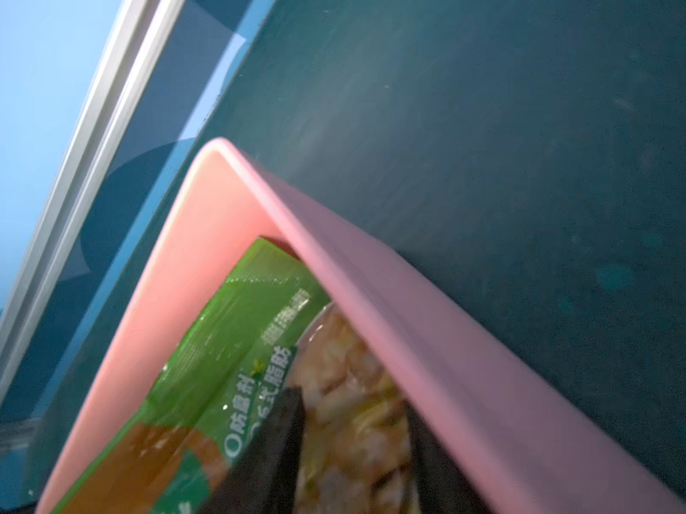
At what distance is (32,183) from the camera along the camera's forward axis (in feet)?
1.032

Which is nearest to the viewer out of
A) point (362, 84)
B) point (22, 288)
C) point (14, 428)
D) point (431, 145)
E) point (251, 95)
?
point (431, 145)

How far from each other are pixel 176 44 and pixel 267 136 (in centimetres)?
14.3

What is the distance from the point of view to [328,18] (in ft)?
0.677

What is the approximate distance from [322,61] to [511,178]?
0.159 metres

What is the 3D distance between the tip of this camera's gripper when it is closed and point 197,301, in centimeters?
7.1

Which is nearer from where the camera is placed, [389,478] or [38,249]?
[389,478]

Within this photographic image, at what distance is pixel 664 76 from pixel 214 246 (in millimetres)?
153

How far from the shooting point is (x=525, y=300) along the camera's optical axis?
9.9 centimetres

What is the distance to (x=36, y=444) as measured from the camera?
0.515 meters

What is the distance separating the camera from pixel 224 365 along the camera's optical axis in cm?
9.7

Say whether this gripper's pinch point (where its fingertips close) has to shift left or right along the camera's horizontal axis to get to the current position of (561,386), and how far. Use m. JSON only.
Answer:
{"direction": "right", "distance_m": 0.061}

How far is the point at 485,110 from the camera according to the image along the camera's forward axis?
12.0cm

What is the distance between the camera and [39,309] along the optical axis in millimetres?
379

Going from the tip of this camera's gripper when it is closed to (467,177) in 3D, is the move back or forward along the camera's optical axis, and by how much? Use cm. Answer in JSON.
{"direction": "forward", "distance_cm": 2.4}

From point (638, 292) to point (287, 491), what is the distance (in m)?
0.104

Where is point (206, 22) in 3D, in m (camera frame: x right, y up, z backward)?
(-0.129, 0.206, -0.268)

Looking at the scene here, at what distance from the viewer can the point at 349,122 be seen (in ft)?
0.566

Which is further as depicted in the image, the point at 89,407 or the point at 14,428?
the point at 14,428

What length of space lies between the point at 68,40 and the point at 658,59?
1.258 ft

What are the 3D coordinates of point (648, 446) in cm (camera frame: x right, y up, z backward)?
(8.0, -4.6, -7.5)

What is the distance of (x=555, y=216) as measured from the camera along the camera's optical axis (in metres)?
0.097

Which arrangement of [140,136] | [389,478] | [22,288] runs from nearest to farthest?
[389,478]
[140,136]
[22,288]

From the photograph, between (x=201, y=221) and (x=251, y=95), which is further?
(x=251, y=95)

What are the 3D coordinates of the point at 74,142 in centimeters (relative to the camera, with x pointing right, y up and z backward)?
(-26.7, 10.6, -28.9)

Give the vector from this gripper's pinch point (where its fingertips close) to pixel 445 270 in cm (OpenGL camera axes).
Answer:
(3.6, 4.3, -2.3)

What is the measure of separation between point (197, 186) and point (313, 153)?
114mm
